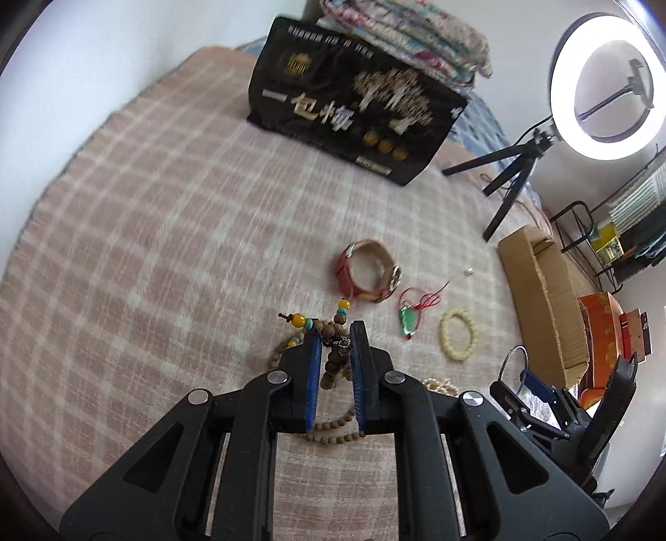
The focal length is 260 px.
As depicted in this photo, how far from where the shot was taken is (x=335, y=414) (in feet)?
0.571

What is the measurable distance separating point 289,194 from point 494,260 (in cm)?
31.7

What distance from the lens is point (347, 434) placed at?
0.168 m

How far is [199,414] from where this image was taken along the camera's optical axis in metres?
0.060

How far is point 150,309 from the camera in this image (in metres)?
0.156

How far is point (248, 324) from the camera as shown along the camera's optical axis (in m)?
0.182

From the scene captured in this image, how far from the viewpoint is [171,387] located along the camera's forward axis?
0.139 m

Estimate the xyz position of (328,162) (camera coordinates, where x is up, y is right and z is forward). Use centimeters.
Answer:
(12.2, -0.7, 29.8)

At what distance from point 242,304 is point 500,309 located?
324mm

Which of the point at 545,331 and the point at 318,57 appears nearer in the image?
the point at 318,57

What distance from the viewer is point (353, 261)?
244mm

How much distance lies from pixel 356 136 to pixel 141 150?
0.838ft

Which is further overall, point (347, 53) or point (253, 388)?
point (347, 53)

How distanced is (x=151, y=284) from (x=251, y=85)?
24.7cm

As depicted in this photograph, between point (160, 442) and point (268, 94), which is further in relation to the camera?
point (268, 94)

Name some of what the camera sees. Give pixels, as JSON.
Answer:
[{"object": "ring light", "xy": [603, 79]}, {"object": "brown wooden bead necklace", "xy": [333, 357]}]

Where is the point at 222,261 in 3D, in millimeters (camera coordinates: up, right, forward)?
(0, -90, 195)

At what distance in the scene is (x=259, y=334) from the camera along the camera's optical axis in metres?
0.182
